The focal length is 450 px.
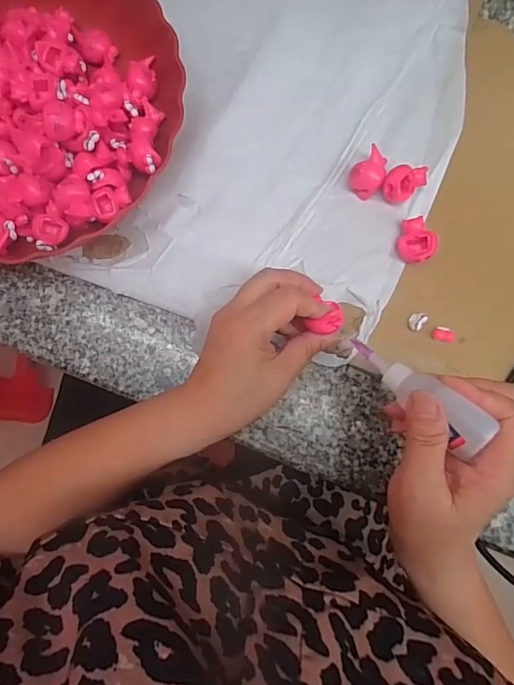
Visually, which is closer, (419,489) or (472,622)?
(419,489)

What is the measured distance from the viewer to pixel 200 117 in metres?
0.349

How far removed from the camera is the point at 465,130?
0.366 metres

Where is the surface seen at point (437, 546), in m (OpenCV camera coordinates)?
(0.100, 0.115, 0.275)

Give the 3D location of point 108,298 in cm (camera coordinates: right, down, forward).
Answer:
(-11.9, -3.5, 34.8)

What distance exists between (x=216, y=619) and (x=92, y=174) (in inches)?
11.11

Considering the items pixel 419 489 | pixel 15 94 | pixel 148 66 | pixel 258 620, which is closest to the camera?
pixel 258 620

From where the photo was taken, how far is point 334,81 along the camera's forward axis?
0.365 metres

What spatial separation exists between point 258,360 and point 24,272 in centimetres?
20.8

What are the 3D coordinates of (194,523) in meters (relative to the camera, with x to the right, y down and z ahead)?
(-0.036, 0.100, 0.252)

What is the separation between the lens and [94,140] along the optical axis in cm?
30.2

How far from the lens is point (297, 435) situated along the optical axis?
35.0 cm

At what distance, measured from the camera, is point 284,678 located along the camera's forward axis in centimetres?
19.7

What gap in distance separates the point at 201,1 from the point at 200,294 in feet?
0.799

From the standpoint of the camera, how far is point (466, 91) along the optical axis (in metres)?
0.365

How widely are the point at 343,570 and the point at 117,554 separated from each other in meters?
0.129

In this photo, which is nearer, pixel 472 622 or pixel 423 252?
pixel 472 622

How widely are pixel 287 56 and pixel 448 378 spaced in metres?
0.281

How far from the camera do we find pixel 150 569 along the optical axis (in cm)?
21.2

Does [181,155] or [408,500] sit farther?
[181,155]

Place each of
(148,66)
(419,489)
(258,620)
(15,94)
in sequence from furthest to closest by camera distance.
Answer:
(148,66), (15,94), (419,489), (258,620)

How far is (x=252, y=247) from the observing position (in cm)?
34.7

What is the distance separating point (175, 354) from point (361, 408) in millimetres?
147
